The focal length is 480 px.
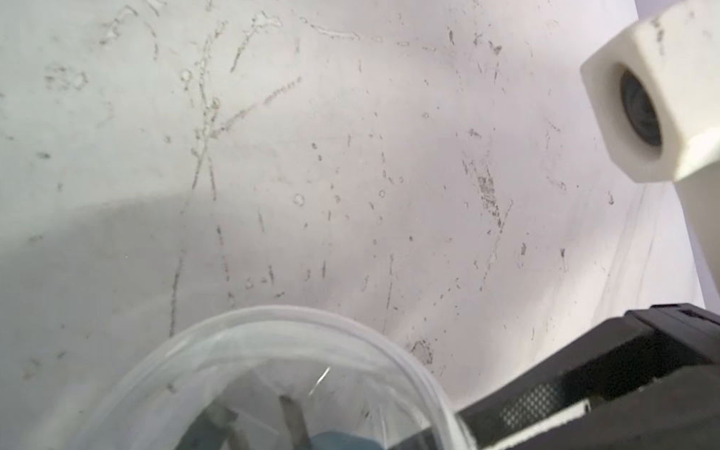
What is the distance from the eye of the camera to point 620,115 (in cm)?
9.4

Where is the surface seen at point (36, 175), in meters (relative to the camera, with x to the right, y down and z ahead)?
(-0.064, -0.009, 0.118)

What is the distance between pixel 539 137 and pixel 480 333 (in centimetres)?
12.6

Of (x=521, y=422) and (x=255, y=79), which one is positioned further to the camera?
(x=255, y=79)

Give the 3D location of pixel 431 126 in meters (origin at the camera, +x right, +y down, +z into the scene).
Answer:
(0.031, -0.038, 0.204)

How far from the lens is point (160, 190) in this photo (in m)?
0.132

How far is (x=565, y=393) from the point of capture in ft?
0.384

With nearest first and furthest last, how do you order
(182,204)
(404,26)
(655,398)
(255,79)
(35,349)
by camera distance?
(655,398)
(35,349)
(182,204)
(255,79)
(404,26)

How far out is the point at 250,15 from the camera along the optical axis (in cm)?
16.0

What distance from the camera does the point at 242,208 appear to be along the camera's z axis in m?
0.144

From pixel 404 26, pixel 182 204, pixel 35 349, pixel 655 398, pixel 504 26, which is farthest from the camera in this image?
pixel 504 26

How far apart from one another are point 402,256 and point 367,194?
25 millimetres

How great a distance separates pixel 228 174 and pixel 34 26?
4.7 cm

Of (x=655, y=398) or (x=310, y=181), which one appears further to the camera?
(x=310, y=181)

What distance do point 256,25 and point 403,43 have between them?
6.7cm

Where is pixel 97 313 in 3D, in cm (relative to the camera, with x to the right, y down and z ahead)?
(-5.4, 1.8, 11.8)

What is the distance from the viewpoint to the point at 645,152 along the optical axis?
0.296 ft

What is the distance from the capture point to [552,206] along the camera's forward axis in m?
0.261

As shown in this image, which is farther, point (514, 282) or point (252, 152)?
point (514, 282)

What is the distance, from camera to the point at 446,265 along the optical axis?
0.192 metres

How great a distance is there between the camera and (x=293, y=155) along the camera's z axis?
158 mm

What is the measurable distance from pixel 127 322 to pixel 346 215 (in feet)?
0.227

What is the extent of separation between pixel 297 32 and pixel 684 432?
0.153 m
